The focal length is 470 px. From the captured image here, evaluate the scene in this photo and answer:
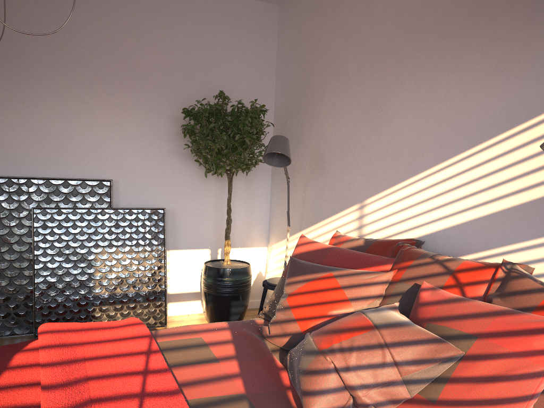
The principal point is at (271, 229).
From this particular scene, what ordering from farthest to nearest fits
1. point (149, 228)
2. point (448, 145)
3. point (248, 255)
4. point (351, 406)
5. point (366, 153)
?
point (248, 255)
point (149, 228)
point (366, 153)
point (448, 145)
point (351, 406)

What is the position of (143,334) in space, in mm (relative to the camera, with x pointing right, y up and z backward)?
(-568, -461, -2076)

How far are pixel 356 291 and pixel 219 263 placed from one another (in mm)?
2067

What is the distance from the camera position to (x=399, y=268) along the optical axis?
2438 mm

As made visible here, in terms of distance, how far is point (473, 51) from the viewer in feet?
7.91

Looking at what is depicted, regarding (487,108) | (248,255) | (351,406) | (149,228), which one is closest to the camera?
(351,406)

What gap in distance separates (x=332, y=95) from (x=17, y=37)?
7.95 feet

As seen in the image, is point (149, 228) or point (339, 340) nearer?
point (339, 340)

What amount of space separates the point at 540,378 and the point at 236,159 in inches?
113

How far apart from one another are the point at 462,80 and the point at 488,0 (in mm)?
383

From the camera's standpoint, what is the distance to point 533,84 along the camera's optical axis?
2.12 meters

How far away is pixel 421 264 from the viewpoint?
2333 millimetres

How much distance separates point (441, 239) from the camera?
2619 millimetres

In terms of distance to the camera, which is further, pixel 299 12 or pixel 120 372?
pixel 299 12

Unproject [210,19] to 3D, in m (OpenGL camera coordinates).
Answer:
(-0.54, 1.85, -4.15)

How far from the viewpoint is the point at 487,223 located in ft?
7.69

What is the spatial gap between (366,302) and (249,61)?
2.90 metres

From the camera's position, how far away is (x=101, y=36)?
12.5 ft

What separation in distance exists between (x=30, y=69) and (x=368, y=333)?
3.32 metres

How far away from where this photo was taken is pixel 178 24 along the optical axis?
4043 millimetres

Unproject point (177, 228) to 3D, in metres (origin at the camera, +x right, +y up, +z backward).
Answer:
(-0.86, 0.02, -4.28)

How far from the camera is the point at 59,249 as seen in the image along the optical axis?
369cm

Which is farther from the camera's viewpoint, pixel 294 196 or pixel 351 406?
pixel 294 196
